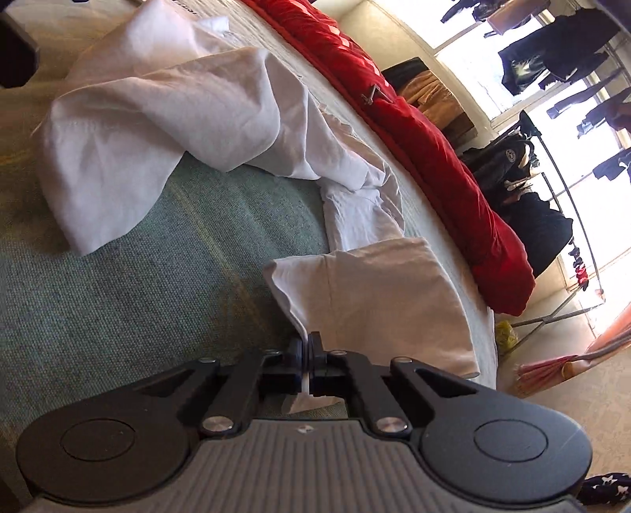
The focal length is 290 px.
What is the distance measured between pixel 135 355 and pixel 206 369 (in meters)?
0.052

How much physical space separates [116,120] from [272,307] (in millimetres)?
131

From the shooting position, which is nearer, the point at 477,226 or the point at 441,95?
the point at 477,226

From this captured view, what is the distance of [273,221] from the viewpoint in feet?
0.687

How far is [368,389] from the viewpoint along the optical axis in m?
0.070

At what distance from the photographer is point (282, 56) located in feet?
1.748

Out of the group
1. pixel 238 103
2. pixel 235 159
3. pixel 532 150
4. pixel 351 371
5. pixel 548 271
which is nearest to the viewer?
pixel 351 371

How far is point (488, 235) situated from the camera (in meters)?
0.693

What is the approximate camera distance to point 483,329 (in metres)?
0.592

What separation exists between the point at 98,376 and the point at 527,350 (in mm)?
2454

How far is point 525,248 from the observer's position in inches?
55.95

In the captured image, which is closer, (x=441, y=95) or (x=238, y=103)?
(x=238, y=103)

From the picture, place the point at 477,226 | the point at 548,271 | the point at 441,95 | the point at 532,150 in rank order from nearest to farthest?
the point at 477,226 < the point at 532,150 < the point at 441,95 < the point at 548,271

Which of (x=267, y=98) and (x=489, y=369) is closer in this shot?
(x=267, y=98)

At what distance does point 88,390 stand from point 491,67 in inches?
111.33

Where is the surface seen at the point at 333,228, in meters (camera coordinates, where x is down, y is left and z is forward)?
(-0.037, -0.024, 0.252)

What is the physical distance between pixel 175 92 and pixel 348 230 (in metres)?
0.194

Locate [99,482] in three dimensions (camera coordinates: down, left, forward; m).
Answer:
(0.036, 0.036, 0.031)

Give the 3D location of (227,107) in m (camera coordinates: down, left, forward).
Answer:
(-0.083, 0.039, 0.129)

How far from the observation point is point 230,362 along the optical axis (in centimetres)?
14.0

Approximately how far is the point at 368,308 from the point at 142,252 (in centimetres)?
13.2

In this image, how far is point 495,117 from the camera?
1814 millimetres

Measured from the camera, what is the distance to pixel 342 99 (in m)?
0.667
